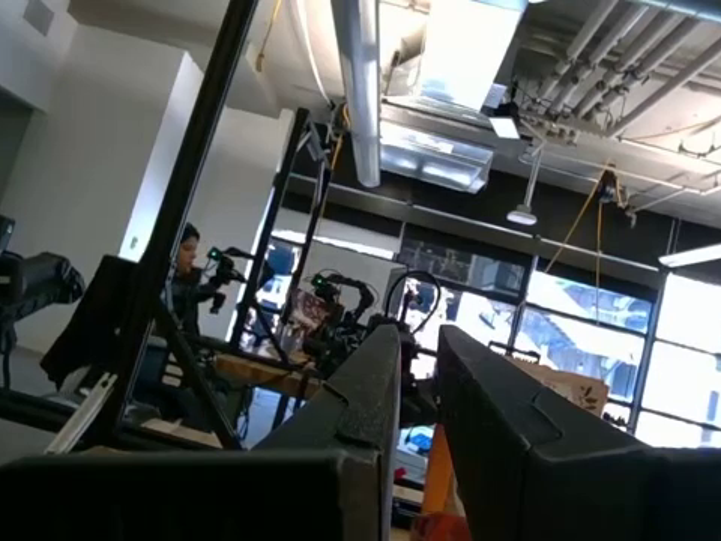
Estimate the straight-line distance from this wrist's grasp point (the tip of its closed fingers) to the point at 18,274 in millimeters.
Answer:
889

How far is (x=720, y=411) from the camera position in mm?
3919

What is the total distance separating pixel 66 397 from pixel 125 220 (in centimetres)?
305.3

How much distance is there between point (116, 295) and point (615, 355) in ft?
14.26

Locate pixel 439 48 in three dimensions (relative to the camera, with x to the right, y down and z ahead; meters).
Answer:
(0.449, -1.256, 2.737)

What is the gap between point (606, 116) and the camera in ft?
10.14

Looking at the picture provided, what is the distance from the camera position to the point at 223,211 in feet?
12.67

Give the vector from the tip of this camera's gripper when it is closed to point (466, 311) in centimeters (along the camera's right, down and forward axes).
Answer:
(95.1, 35.7, 429.6)

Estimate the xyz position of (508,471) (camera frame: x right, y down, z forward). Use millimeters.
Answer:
(20, 27, 65)

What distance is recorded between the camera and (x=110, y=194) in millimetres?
3617

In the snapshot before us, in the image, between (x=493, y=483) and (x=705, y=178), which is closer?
(x=493, y=483)

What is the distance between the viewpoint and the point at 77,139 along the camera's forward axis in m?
3.69

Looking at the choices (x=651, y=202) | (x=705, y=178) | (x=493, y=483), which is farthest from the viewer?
(x=651, y=202)

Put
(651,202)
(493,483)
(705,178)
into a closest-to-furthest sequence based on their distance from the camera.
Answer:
1. (493,483)
2. (705,178)
3. (651,202)

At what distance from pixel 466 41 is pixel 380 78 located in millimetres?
729

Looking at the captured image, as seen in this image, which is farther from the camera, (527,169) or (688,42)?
(527,169)

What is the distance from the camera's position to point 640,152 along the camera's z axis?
3.43 metres

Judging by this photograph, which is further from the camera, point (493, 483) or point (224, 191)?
point (224, 191)

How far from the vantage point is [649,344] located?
4118 mm

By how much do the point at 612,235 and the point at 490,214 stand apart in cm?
109.7

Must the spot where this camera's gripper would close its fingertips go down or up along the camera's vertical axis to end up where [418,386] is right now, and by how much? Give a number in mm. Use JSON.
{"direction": "down", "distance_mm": 129}

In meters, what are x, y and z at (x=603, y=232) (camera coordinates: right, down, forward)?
(2.184, -0.345, 4.275)

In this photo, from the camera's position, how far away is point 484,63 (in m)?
2.70

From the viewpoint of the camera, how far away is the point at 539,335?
4.29m

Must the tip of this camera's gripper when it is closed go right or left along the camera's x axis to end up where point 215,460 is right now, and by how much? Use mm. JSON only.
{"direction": "left", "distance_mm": 26}

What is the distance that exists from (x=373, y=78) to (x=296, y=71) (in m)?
0.87

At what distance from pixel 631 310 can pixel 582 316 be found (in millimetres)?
441
